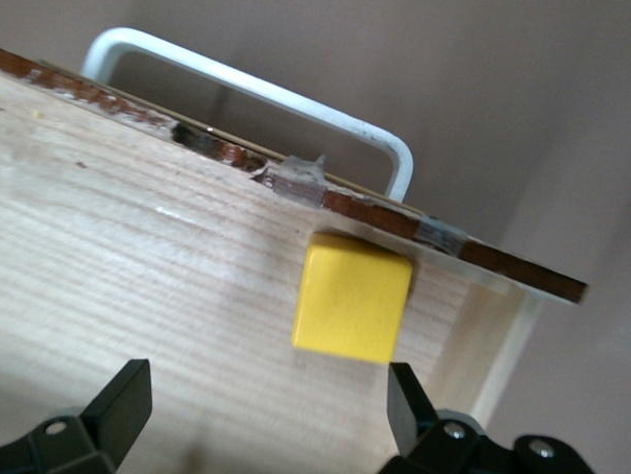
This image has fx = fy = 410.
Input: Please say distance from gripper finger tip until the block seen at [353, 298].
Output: 53 mm away.
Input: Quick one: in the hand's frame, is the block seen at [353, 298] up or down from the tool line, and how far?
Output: Move 21 mm up.
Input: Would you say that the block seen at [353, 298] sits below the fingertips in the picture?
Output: No.
